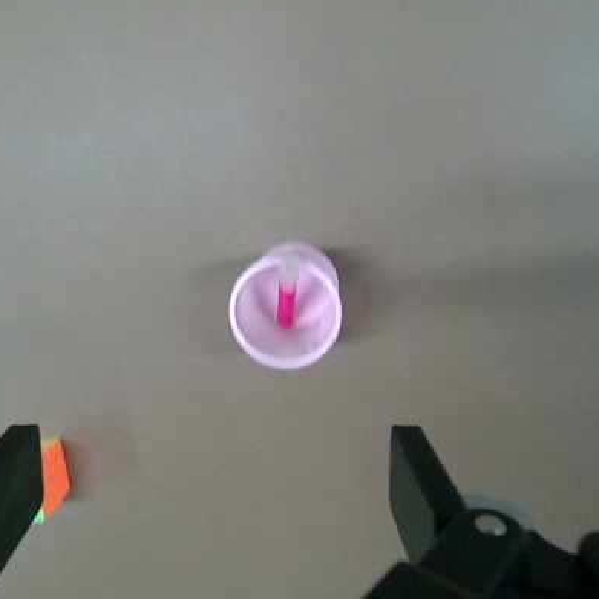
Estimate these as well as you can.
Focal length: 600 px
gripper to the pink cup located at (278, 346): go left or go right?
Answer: right
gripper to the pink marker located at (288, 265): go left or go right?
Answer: right
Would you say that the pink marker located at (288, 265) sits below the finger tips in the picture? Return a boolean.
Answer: false
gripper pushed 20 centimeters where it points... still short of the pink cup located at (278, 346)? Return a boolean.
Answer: true
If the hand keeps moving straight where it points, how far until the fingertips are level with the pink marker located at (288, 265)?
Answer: 301 millimeters
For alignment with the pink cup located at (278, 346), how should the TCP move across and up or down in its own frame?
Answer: right by 30 millimeters and down by 63 millimeters
